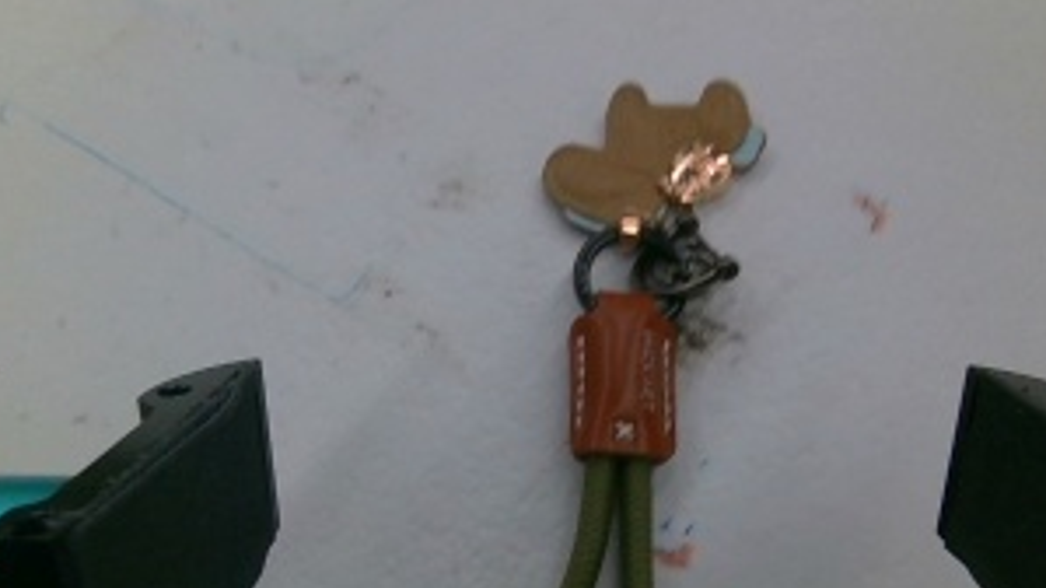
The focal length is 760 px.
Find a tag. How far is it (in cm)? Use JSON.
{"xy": [620, 337], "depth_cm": 16.8}
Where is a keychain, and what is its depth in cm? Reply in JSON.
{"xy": [627, 187], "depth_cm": 19.4}
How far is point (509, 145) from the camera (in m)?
0.211
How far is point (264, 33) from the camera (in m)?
0.242
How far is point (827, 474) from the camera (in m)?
0.165
